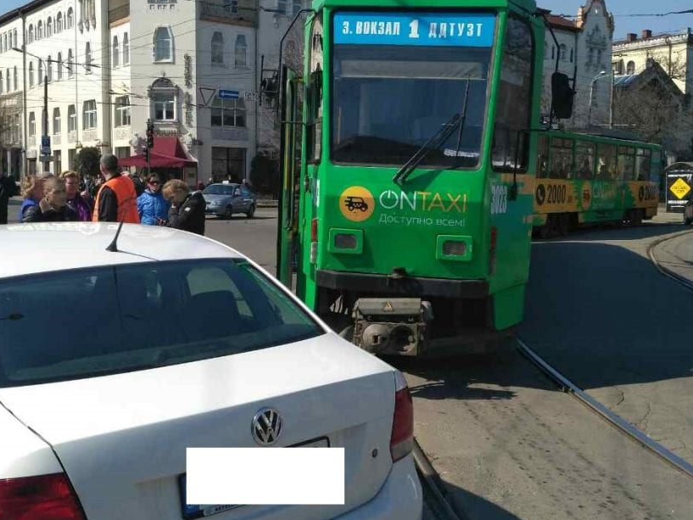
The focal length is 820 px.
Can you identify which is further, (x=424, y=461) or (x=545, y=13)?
(x=545, y=13)

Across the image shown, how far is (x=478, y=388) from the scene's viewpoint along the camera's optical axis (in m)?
7.03

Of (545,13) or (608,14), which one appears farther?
(608,14)

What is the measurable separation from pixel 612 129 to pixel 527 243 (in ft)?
77.9

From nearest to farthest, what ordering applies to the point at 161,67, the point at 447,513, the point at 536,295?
the point at 447,513, the point at 536,295, the point at 161,67

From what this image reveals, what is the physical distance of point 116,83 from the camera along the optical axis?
49580mm

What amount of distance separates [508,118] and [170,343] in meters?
4.67

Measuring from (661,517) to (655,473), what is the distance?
697 mm

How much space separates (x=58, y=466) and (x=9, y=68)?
68344mm

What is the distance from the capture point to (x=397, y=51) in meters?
6.95

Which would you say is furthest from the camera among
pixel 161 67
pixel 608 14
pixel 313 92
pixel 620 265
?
pixel 608 14

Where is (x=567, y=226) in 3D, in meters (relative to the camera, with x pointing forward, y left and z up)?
(25.31, -6.84, 1.03)

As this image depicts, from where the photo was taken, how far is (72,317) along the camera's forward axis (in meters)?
3.24

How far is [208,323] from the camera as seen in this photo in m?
3.48

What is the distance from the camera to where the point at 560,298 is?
12013 mm

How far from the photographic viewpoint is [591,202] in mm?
26461

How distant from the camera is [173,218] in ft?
32.7

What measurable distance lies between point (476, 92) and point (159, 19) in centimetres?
4434

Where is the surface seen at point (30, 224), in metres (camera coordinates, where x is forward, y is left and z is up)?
(4.39, 1.68, 0.19)

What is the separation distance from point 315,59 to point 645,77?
63.5 metres

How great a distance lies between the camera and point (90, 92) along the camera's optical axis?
51.2 m

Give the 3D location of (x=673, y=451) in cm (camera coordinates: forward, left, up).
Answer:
(557, -221, -129)
